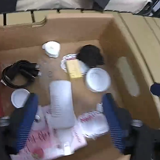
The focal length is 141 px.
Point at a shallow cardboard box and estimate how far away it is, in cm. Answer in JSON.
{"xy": [77, 24], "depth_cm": 22.3}
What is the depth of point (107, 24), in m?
0.246
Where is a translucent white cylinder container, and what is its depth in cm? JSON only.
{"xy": [60, 104], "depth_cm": 18.1}
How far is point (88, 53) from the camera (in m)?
0.230
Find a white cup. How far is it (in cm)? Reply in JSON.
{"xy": [98, 80], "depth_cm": 22.7}
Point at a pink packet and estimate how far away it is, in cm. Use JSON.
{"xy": [47, 140], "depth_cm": 15.8}
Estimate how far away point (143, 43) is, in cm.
33.5
